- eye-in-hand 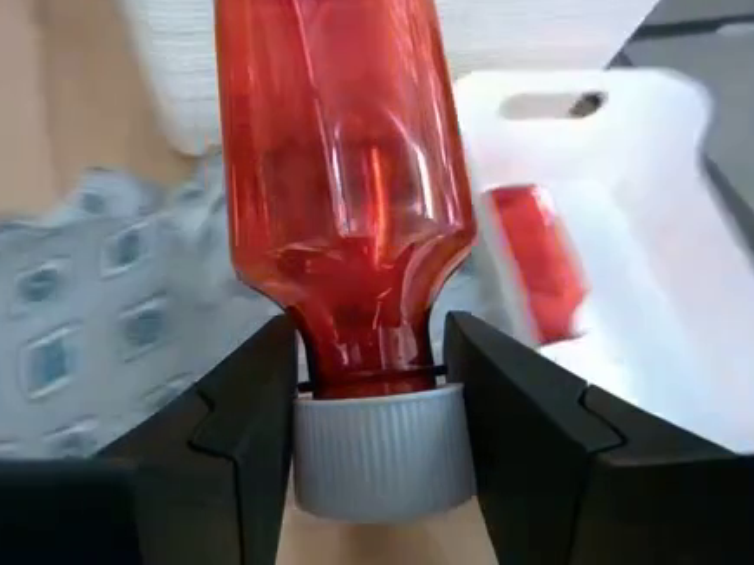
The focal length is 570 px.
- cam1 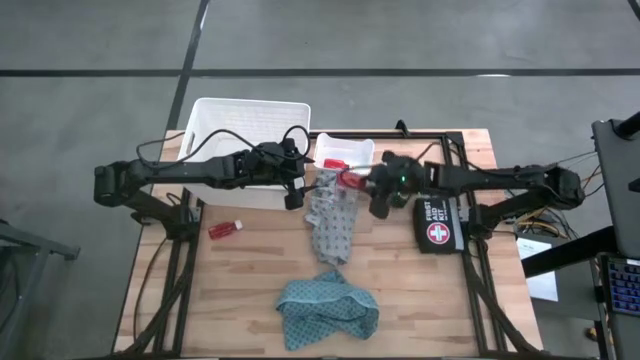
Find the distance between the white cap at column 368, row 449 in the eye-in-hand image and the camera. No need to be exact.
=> ~3 inches
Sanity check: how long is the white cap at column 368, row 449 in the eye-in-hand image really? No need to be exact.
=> ~1 inch
